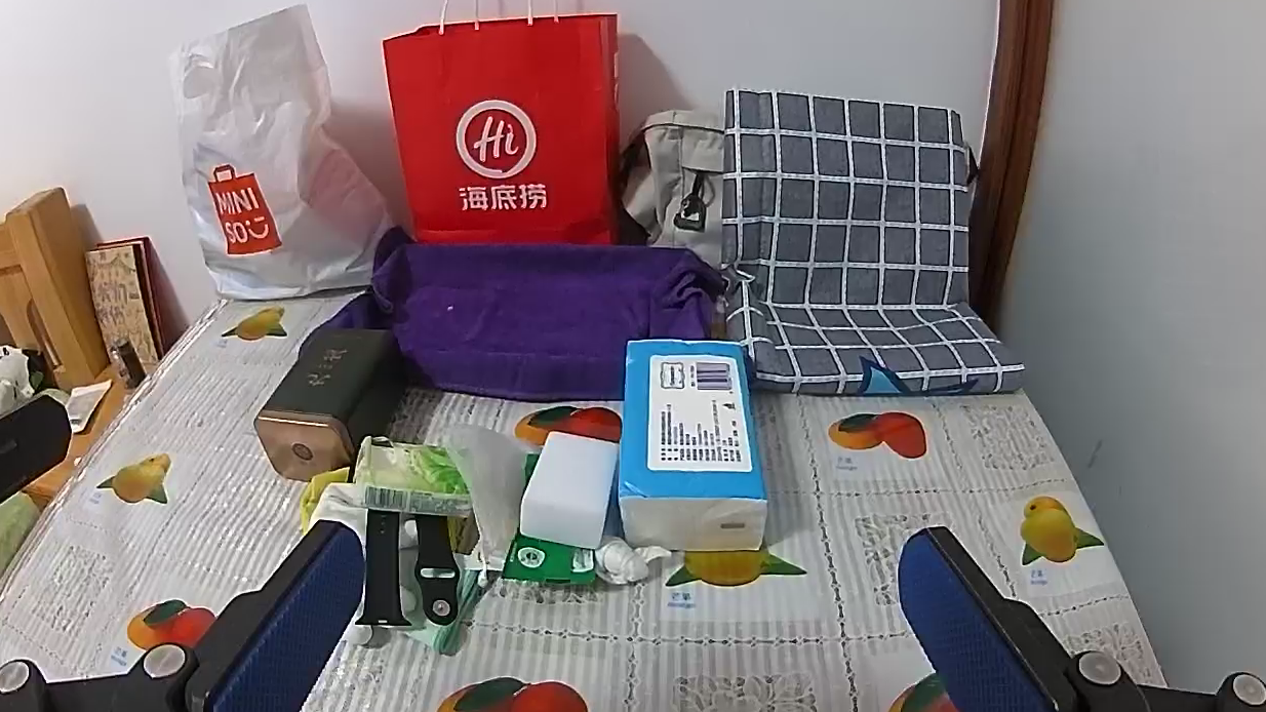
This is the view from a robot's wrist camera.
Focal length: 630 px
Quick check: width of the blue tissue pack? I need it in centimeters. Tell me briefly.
Roughly 8.6 centimetres.

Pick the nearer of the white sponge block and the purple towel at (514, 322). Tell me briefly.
The white sponge block is closer to the camera.

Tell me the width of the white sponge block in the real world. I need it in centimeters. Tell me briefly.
About 5.1 centimetres.

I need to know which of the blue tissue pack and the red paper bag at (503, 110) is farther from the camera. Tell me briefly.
The red paper bag, it's more distant.

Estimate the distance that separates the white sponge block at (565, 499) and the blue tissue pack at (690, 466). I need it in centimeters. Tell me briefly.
Somewhere around 7.9 centimetres.

